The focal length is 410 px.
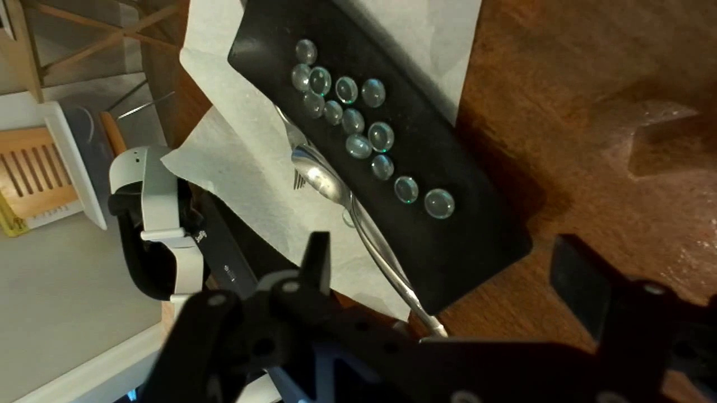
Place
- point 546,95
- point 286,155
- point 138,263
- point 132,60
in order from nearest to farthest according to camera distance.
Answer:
point 546,95
point 286,155
point 138,263
point 132,60

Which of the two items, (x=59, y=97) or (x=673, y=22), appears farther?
(x=59, y=97)

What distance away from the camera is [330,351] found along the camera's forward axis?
0.092 meters

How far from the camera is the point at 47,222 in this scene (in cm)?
202.9

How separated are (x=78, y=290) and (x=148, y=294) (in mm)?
1746

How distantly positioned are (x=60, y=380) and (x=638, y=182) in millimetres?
2067

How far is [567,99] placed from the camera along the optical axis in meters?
0.209

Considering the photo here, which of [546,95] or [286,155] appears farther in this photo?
[286,155]

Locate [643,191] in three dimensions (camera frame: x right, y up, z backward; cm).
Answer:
(13.8, 0.6, -20.1)

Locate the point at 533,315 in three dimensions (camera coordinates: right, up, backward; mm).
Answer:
(112, -73, -267)

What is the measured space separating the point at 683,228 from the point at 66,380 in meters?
2.067

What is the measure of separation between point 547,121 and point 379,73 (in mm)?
108

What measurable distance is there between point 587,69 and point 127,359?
2042 mm

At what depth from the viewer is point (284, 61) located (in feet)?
1.031

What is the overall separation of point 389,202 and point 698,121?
17.4cm

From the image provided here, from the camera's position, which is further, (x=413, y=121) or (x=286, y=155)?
(x=286, y=155)

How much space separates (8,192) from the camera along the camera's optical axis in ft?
6.234

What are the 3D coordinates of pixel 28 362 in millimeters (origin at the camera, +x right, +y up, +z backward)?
(-1324, -635, -1636)

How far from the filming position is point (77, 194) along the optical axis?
6.662ft

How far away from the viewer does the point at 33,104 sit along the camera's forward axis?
1.909m

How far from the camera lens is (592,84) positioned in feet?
0.654

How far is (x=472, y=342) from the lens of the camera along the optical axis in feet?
0.318

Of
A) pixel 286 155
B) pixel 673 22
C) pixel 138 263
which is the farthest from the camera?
pixel 138 263
